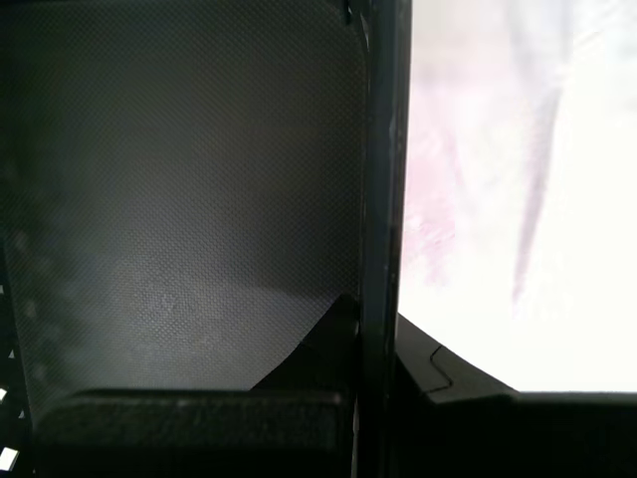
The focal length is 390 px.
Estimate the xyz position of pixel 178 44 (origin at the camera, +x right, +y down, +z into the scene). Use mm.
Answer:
(-45, -60, 117)

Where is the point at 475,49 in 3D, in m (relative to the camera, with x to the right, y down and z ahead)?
(0.084, -0.108, 0.216)

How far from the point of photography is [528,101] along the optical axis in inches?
8.68

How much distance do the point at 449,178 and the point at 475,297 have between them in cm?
7.5

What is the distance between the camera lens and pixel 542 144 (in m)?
0.22

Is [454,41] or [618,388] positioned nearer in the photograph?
[454,41]

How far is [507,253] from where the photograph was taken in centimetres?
23.4

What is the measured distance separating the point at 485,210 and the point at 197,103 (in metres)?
0.18

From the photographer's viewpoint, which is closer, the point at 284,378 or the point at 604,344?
the point at 284,378

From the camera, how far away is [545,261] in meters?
0.23

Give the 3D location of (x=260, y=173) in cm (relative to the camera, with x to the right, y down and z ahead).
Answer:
(-2.1, -2.2, 12.3)

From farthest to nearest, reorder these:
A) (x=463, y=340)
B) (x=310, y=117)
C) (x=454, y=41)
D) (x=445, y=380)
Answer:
(x=463, y=340)
(x=454, y=41)
(x=310, y=117)
(x=445, y=380)

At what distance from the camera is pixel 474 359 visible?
0.801 feet

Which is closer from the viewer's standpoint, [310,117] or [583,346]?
[310,117]

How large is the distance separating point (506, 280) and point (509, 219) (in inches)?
1.47

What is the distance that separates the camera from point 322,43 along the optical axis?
111mm

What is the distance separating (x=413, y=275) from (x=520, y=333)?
0.257 ft

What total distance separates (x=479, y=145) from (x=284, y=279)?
0.511ft

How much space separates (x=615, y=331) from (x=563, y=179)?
4.08 inches

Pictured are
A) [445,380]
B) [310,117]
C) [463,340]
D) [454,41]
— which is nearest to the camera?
[445,380]

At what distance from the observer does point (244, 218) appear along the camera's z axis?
0.416 ft

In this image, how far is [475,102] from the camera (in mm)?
220

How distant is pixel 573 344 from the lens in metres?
0.24
